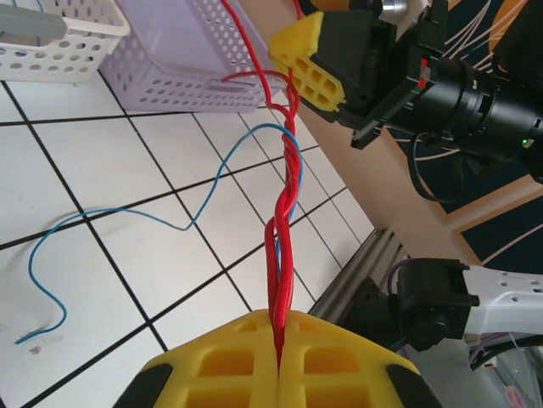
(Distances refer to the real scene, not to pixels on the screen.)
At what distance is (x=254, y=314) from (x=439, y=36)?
0.201m

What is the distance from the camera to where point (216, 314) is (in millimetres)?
319

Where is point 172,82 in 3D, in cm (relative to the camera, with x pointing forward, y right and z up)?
(35.8, -10.4, 13.2)

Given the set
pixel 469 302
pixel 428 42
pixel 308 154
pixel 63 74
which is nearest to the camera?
pixel 428 42

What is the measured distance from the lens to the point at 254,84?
456 mm

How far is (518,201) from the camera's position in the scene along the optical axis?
0.590m

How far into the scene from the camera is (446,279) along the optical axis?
37.3 cm

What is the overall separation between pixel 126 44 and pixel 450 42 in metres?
0.531

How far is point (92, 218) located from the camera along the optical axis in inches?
11.13

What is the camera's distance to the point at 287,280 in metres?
0.087

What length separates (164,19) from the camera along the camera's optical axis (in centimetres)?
51.1

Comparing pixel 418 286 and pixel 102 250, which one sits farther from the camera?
pixel 418 286

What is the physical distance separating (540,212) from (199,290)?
602mm

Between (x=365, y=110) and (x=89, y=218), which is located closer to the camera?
(x=365, y=110)

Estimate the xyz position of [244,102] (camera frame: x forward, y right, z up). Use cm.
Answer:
(49.7, -3.7, 15.3)

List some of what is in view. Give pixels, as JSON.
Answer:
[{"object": "twist", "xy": [284, 205]}, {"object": "thin blue cable", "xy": [128, 210]}]

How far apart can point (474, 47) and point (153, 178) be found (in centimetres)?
56.6

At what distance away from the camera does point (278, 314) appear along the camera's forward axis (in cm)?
8.3
